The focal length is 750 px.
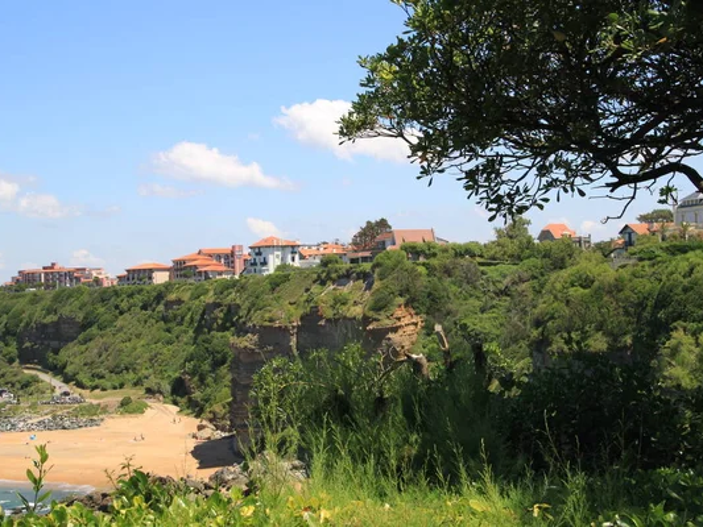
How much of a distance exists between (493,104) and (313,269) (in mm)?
46453

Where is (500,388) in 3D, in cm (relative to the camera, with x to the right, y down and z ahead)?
(130, 109, 660)

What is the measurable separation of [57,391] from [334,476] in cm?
6793

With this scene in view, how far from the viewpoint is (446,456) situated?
17.2 ft

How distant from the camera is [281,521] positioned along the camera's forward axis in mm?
3498

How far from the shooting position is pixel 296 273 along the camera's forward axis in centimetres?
5300

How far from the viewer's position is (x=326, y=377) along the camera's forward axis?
6107 millimetres

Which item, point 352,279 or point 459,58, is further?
point 352,279

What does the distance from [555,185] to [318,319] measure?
34828 millimetres

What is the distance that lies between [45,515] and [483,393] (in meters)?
3.34

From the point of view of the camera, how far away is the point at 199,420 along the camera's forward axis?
50.3 m

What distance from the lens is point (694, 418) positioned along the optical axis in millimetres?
5386

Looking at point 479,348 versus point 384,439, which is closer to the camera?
point 384,439

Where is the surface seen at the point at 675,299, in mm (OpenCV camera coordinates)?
(10691, 1196, 24983)

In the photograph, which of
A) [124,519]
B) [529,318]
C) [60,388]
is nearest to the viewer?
[124,519]

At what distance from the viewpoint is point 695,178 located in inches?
226

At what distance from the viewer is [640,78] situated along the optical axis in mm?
6280

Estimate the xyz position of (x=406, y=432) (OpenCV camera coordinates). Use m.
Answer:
(0.41, 1.25, 5.57)

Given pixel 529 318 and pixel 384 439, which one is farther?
pixel 529 318

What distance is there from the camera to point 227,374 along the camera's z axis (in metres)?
54.2

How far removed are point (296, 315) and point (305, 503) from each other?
126ft

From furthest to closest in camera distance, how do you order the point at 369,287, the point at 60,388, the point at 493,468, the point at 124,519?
1. the point at 60,388
2. the point at 369,287
3. the point at 493,468
4. the point at 124,519

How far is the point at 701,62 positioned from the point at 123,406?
184 feet
